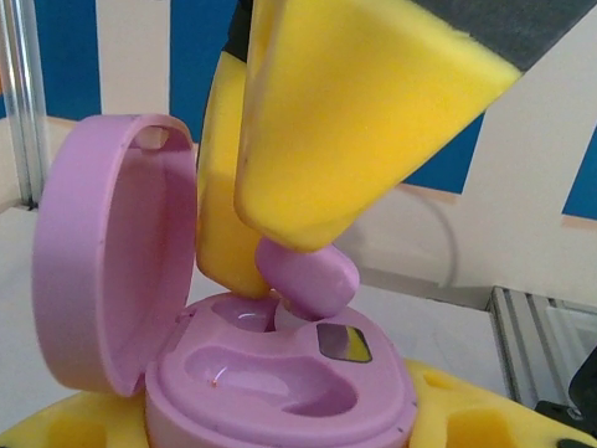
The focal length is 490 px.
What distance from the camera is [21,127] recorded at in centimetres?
72.2

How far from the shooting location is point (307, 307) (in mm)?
85

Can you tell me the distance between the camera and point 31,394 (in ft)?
1.431

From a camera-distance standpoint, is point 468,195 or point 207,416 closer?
point 207,416

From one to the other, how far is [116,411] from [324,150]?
0.048 metres

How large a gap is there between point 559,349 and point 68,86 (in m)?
0.749

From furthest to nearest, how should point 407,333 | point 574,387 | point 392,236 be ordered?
point 392,236, point 407,333, point 574,387

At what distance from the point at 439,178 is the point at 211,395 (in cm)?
62.1

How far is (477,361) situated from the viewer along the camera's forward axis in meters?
0.554

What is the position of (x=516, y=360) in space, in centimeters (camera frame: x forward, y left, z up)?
(55.9, -24.4, -15.2)

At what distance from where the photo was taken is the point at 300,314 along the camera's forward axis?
8.8 cm

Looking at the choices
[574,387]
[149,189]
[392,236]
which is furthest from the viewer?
[392,236]

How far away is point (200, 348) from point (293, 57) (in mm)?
44

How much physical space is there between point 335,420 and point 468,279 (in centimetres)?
68.5

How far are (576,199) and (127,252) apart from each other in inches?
25.96

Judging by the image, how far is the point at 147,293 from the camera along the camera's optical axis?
0.283 feet

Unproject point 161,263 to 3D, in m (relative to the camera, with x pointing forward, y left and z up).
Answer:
(0.096, 0.027, -0.008)

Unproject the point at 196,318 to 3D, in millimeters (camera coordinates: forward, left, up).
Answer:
(83, 17, -16)

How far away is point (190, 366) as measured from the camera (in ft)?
0.229

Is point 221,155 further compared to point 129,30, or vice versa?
point 129,30

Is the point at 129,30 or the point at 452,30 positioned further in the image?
the point at 129,30

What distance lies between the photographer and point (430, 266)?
2.314 ft

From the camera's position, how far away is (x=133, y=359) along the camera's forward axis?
71mm
